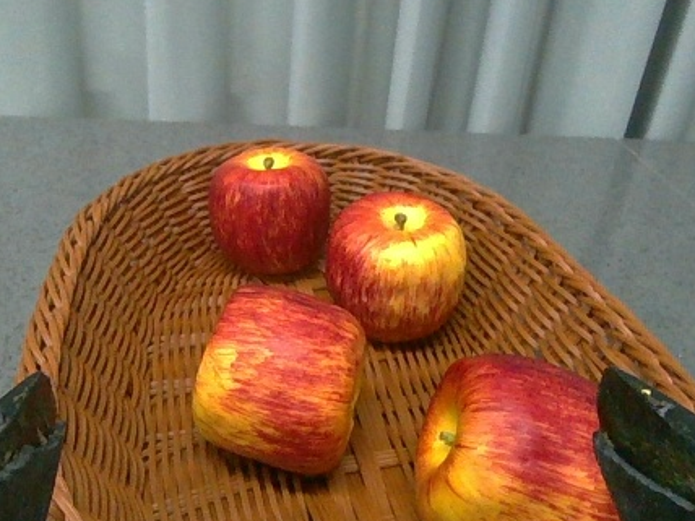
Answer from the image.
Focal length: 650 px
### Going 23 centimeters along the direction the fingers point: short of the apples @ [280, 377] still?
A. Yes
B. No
B.

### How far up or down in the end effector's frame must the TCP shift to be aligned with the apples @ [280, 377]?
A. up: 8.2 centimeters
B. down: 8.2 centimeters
B.

